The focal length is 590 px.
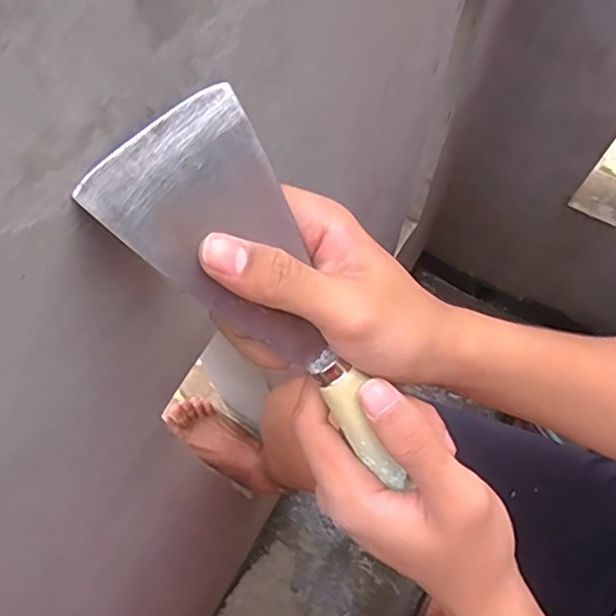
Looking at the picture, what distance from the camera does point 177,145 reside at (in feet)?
0.73

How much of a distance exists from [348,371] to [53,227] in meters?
0.13

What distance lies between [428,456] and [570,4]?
2.950 feet

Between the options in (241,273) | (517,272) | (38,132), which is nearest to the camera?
(38,132)

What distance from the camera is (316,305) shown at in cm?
23.1

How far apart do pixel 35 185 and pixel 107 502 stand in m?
0.28

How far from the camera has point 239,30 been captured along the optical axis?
0.26 metres

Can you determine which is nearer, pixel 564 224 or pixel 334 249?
pixel 334 249

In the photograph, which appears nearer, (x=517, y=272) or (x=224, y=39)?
(x=224, y=39)

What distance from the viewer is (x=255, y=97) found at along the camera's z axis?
294 mm

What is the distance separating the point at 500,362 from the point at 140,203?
0.18 metres

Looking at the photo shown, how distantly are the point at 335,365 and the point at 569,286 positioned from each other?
4.458 ft

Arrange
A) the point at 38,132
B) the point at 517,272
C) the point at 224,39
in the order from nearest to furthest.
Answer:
the point at 38,132
the point at 224,39
the point at 517,272

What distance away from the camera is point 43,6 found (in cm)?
16.2

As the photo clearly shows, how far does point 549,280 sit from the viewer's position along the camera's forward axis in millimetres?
1470

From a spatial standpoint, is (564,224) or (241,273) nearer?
(241,273)

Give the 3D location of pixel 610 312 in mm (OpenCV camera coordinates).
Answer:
(740, 10, 1450)

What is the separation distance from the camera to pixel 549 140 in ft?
3.69

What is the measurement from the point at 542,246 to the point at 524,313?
0.33m

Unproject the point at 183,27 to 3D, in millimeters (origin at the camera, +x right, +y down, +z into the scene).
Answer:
(-47, -105, 222)

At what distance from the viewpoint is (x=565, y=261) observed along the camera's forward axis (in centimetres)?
139.4

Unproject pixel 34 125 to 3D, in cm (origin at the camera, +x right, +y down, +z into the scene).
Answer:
(-8.3, -5.6, 18.0)

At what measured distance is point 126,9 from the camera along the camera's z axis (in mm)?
190
